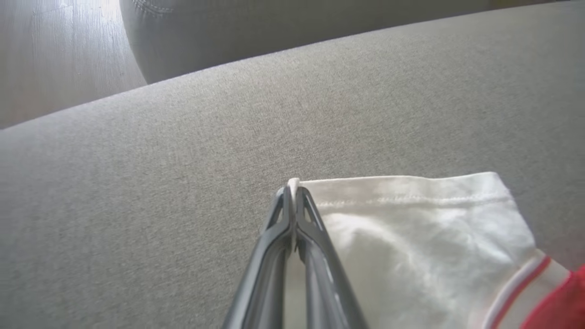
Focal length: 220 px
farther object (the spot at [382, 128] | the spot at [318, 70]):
The spot at [318, 70]
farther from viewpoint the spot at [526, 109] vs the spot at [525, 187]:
The spot at [526, 109]
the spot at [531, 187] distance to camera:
13.0 centimeters
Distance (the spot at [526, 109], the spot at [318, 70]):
15.6 centimeters
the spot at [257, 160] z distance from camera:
13.8 centimeters
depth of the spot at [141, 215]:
12.4 centimeters
